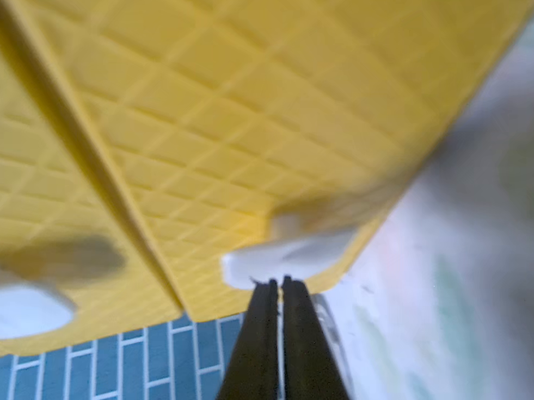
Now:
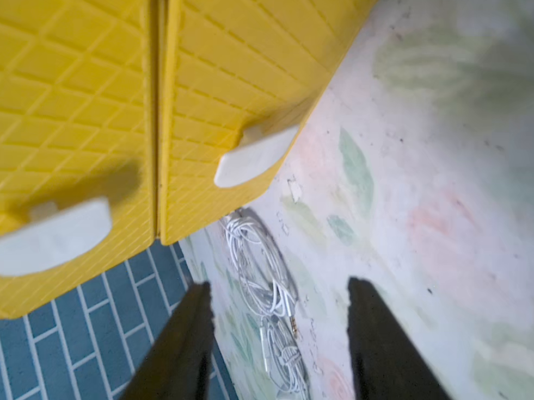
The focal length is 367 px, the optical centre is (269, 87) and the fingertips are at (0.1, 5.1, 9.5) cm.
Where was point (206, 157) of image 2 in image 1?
[219, 241]
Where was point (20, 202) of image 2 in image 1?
out of view
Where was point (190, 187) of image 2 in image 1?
[209, 270]
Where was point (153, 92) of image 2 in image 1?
[76, 153]
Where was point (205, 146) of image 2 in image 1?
[211, 229]
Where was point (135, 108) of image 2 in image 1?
[56, 175]
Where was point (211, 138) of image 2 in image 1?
[217, 221]
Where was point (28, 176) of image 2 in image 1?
out of view
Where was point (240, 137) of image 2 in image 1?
[268, 226]
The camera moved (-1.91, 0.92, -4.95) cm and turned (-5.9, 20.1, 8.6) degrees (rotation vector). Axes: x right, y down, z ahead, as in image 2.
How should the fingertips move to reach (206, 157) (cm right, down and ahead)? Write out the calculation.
Match in image 1: (219, 241)
Lens distortion: small
Corrected for the turn = (219, 241) rotated by (5.9, -20.1, -8.6) degrees = (105, 228)
Disparity in x = 105 - 206 = -101 px
Pixels from centre = 105 - 269 = -164 px
Depth = (focal length · move right - pixels from centre · move ahead) / disparity = (367 · (-1.91) - (-164) · (-4.95)) / (-101) = (-700.97 - 811.8) / (-101) = -1512.77 / (-101) = 15.0 cm
Right of the camera ≈ -2.6 cm
Down from the camera ≈ 2.7 cm
From the fingertips = (right, down, depth) - fingertips = (-2.6, 2.7, 15.0) - (0.1, 5.1, 9.5) = (-2.7, -2.4, 5.5) cm
Between the fingers? no
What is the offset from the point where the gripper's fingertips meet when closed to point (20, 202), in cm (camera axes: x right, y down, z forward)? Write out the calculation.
Match in image 1: out of view, so can't triangulate
Estimated depth ≈ 10.7 cm
Right of the camera ≈ -7.3 cm
Down from the camera ≈ 3.1 cm
From the fingertips = (right, down, depth) - fingertips = (-7.3, 3.1, 10.7) - (0.1, 5.1, 9.5) = (-7.4, -2.0, 1.2) cm
Between the fingers? no
